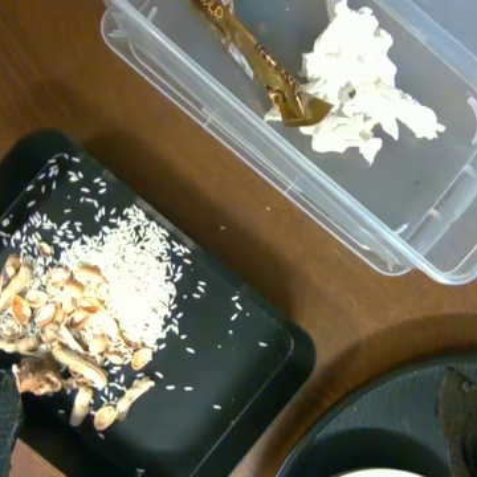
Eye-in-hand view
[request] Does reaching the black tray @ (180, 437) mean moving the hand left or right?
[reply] I'm going with left.
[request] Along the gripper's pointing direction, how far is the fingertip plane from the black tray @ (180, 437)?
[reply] Approx. 16.9 cm.
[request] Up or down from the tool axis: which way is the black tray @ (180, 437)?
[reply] It's down.
